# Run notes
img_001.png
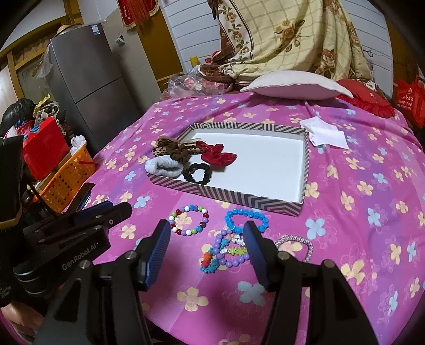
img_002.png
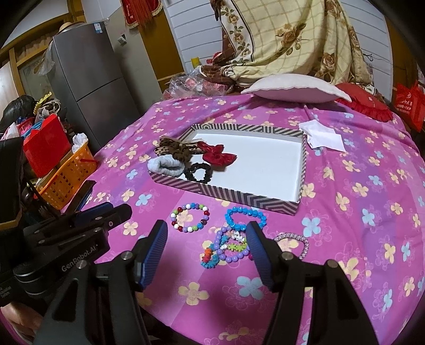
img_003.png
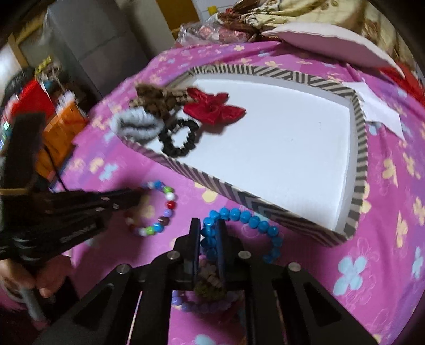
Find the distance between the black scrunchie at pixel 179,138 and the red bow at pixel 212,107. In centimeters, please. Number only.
6.4
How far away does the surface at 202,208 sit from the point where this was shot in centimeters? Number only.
15.9
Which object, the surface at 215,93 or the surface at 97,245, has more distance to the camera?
surface at 215,93
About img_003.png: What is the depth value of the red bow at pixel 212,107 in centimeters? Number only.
20.5
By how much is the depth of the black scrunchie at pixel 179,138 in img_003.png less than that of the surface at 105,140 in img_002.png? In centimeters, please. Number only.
96.2
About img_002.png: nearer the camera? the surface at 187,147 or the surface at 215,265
surface at 215,265
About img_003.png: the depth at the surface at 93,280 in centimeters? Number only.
14.6
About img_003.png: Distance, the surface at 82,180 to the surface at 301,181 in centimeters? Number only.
36.9
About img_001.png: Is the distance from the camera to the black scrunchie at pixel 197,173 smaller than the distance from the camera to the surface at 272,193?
no
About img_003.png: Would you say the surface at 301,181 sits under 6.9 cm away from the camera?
no
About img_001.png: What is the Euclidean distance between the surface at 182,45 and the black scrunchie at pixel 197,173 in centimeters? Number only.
128.3
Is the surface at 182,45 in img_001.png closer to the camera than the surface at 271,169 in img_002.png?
no
